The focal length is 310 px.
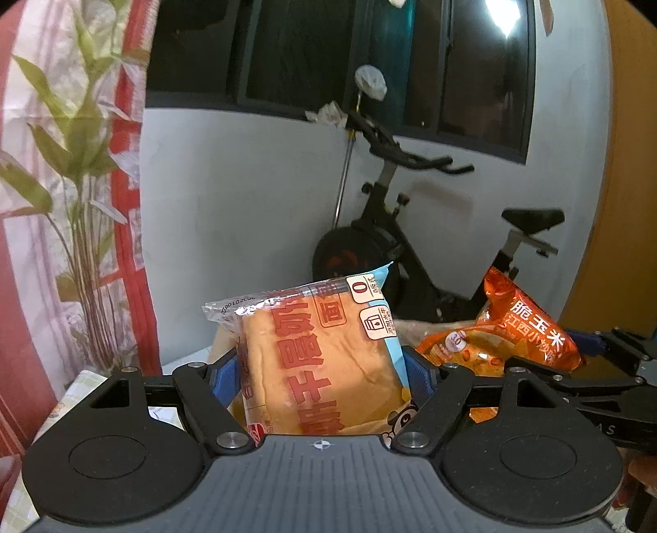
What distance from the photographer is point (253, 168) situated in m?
1.13

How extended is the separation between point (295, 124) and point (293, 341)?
128.9cm

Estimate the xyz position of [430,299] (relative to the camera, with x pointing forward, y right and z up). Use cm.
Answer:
(107.7, 39.3, -8.0)

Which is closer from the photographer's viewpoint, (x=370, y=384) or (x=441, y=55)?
(x=370, y=384)

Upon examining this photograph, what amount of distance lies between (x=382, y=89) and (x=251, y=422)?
1.63 metres

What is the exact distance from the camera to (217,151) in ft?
3.20

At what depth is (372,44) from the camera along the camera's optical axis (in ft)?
4.56

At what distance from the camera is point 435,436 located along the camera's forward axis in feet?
0.20

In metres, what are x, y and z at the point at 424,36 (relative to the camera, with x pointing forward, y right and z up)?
(1.220, 0.552, 1.317)

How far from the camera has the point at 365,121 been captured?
109.0 centimetres

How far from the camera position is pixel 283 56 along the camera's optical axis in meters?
1.18

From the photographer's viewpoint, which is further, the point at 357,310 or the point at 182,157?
the point at 182,157

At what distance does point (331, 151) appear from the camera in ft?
4.68

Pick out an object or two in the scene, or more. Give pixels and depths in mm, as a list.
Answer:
- bread packet (324, 361): 116 mm

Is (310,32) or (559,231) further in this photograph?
(310,32)

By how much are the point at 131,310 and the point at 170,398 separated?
63.3cm

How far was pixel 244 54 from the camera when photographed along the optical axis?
38.81 inches

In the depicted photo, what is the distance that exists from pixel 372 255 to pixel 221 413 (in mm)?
1214
